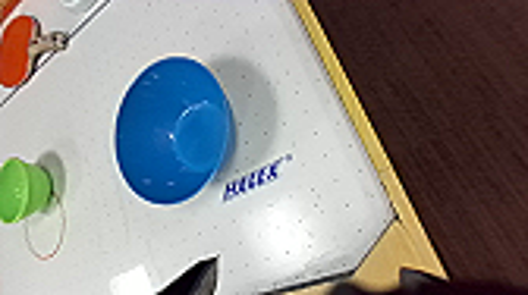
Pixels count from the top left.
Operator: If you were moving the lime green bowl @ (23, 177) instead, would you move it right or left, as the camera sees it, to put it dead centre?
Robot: Right.
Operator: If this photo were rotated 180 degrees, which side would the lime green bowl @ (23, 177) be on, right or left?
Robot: Right.
